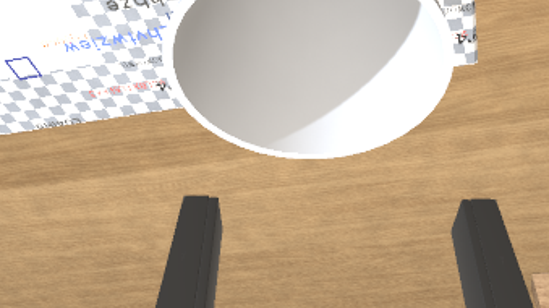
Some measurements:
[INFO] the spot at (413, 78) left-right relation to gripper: right
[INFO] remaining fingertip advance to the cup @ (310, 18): 12.0 cm
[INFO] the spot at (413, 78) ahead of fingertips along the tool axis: 6.8 cm
